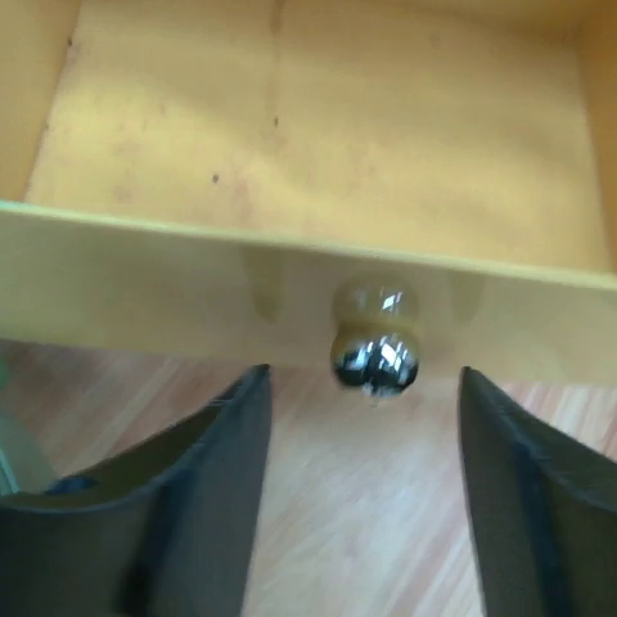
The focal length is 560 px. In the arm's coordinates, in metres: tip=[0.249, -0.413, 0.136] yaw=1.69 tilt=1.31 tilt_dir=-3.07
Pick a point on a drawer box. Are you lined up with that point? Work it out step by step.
Drawer box: pixel (122, 170)
Spot straight below the gripper: (364, 378)
Offset right in the image ~ -0.079 m
Offset up in the image ~ 0.072 m
Image right, in the arm's axes = (cos(yaw), sin(yaw)) = (cos(1.69), sin(1.69)) = (-0.119, 0.993)
Image up, in the arm's axes = (-sin(yaw), cos(yaw)) = (-0.993, -0.119)
Move = offset right * image right + offset up * image up = -0.079 * (-0.119, 0.993) + 0.072 * (-0.993, -0.119) = (-0.062, -0.087) m
Goal = tip + move = (0.249, -0.413) + (-0.062, -0.087) = (0.187, -0.500) m
Distance to move = sqrt((-0.062)**2 + (-0.087)**2) = 0.107 m
Lined up (within 0.02 m)? 0.107 >= 0.02, so no
